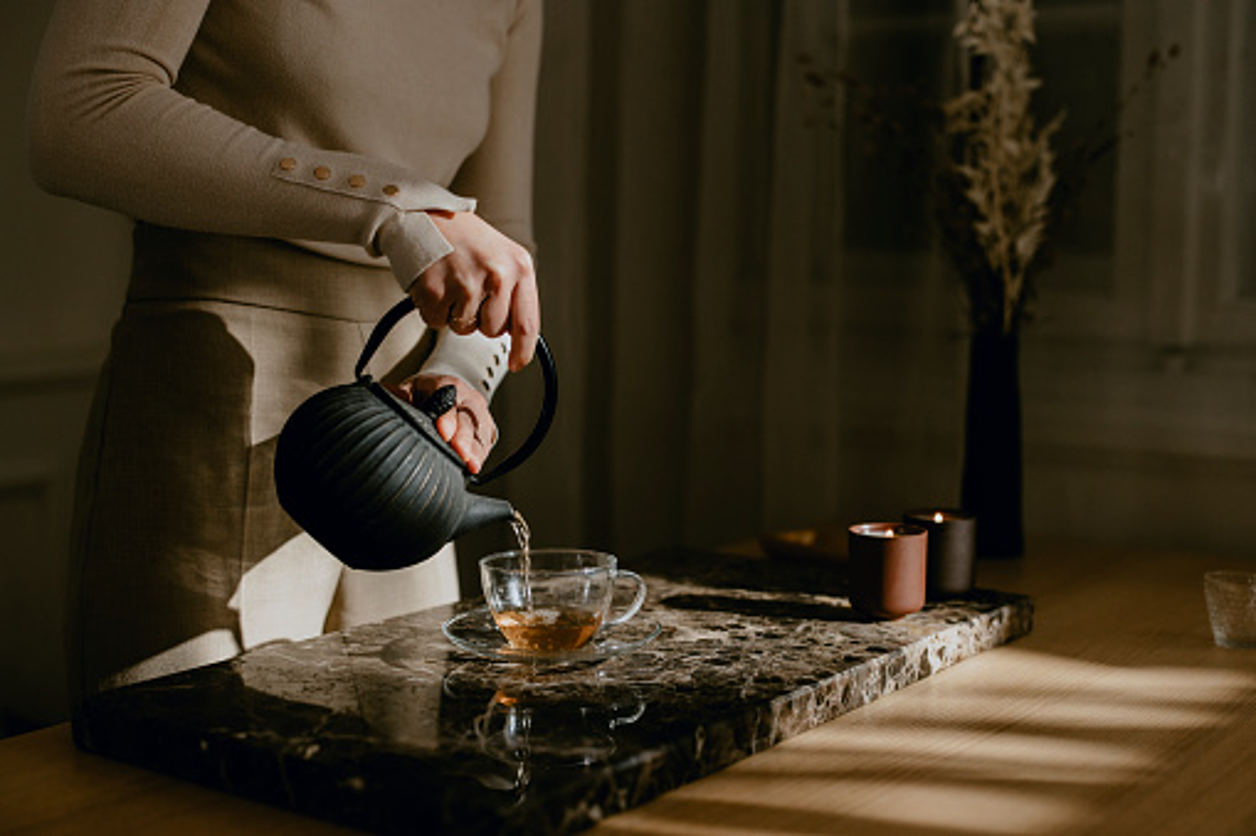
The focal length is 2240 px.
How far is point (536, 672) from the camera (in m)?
1.550
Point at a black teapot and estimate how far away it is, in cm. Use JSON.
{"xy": [388, 467], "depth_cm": 147.9}
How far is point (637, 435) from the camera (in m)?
2.654
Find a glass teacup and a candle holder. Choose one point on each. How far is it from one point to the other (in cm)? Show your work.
Glass teacup: pixel (556, 595), depth ≈ 157.6 cm
Candle holder: pixel (887, 568), depth ≈ 168.7 cm
Gap in the image plane ≈ 24.6 cm
Depth gap = 168.7 - 157.6 = 11.1 cm
Distance = sqrt(gap in the image plane^2 + depth gap^2) = sqrt(24.6^2 + 11.1^2) = 27.0 cm
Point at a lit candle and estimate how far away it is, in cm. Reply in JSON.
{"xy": [948, 548], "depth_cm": 176.8}
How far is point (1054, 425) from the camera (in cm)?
233.9
